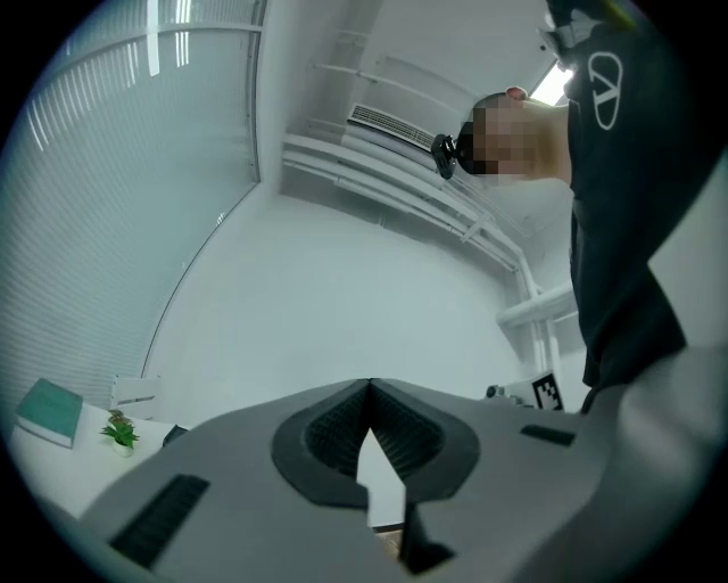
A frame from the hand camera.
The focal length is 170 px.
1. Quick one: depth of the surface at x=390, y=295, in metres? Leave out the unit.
1.473
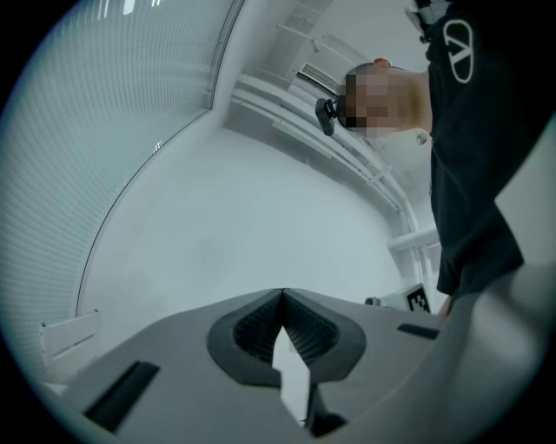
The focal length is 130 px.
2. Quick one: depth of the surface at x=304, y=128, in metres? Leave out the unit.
1.320
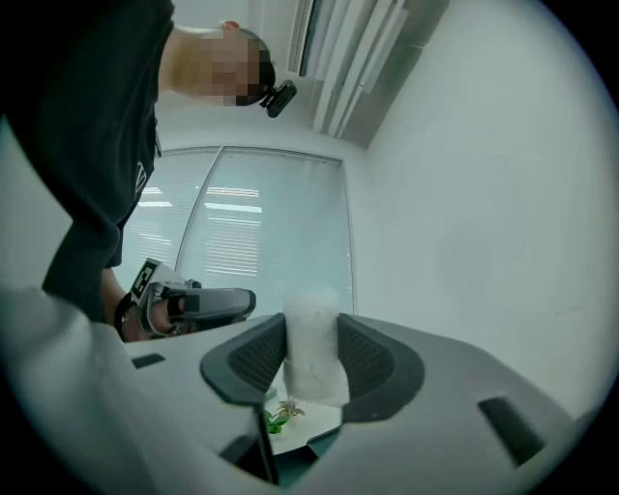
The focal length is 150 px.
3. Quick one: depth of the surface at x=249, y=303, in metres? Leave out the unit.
0.139
